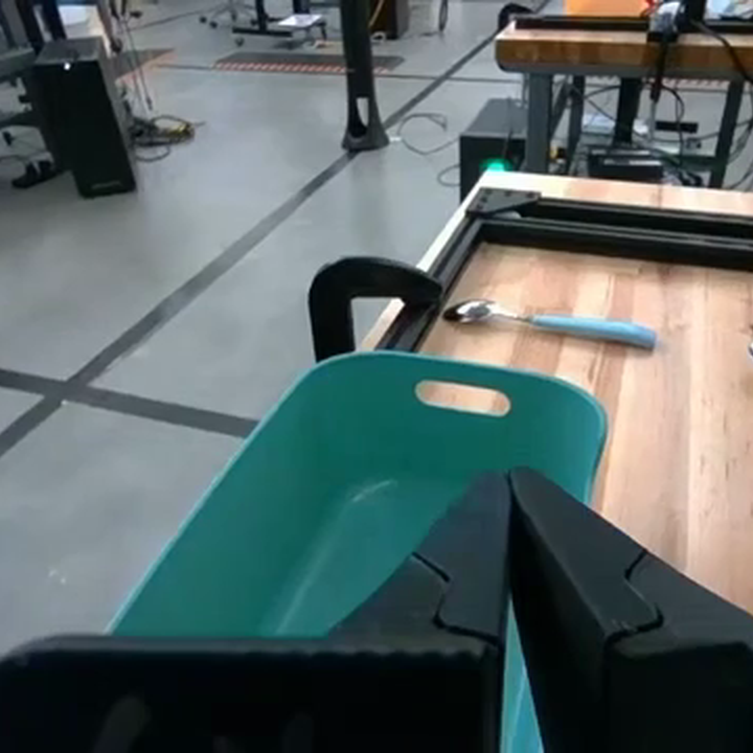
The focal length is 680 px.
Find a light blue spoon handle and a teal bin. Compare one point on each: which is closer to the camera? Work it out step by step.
Light blue spoon handle: pixel (615, 331), depth ~ 47.9 cm
Teal bin: pixel (358, 459), depth ~ 35.3 cm
Comparison: 35.3 < 47.9
Closer: teal bin
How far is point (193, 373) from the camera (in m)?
1.909
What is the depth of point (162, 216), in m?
2.786
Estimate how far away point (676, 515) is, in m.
0.353
